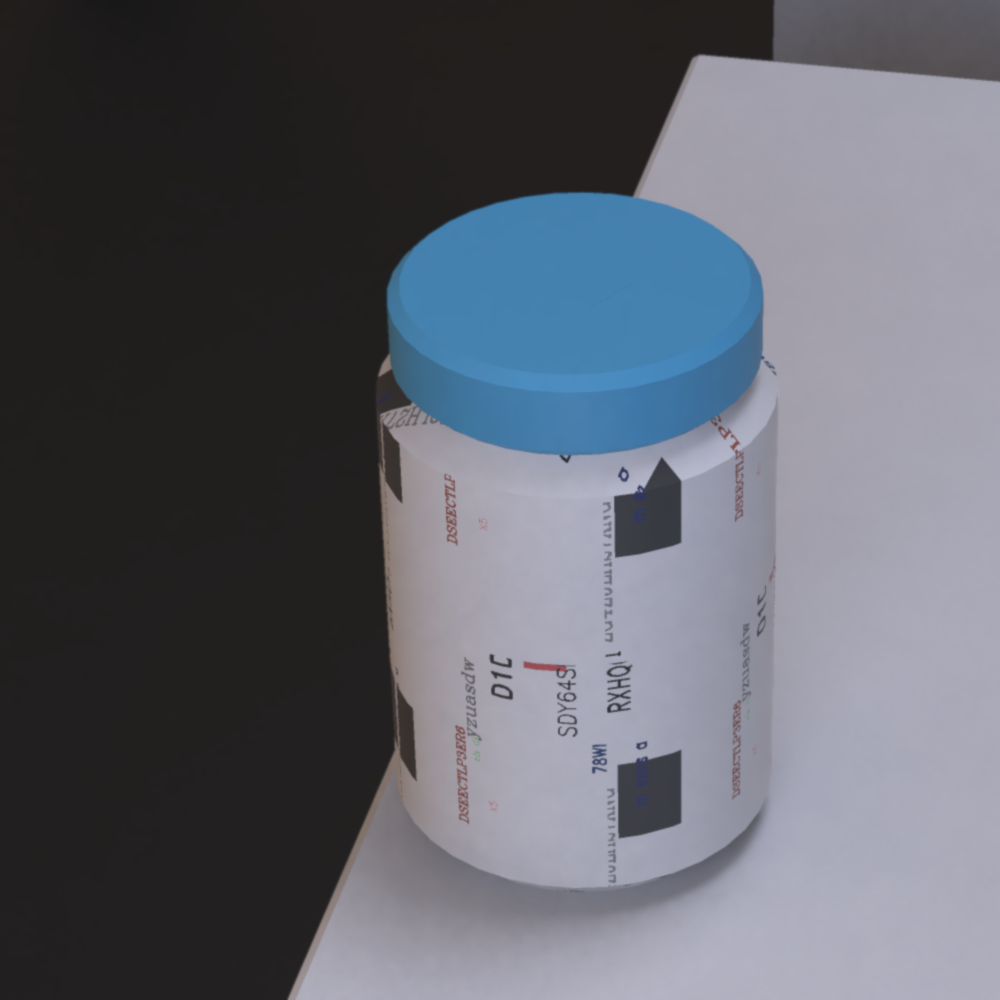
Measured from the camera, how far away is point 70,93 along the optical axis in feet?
8.632

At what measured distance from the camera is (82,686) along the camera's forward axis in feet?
6.750

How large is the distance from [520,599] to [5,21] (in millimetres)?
2192

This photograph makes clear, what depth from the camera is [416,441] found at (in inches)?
23.43

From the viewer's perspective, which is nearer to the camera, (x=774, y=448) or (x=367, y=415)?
(x=774, y=448)

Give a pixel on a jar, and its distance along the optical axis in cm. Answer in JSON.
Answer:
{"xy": [579, 538], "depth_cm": 58.7}

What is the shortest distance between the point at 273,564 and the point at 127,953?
340mm

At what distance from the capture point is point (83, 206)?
2498 mm

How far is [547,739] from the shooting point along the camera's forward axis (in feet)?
2.004

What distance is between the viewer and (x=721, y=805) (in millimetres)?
630

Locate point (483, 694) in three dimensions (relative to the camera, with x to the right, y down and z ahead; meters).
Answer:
(-0.003, 0.032, 0.610)

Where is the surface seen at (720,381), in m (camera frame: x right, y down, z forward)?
(0.035, -0.019, 0.586)

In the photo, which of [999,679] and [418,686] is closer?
[418,686]

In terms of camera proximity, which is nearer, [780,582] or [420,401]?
[420,401]

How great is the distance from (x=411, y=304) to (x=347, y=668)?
147.7 centimetres

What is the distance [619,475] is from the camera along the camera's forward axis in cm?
58.4

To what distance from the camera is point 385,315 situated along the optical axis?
7.782 ft

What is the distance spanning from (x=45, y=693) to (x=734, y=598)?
1.476 meters
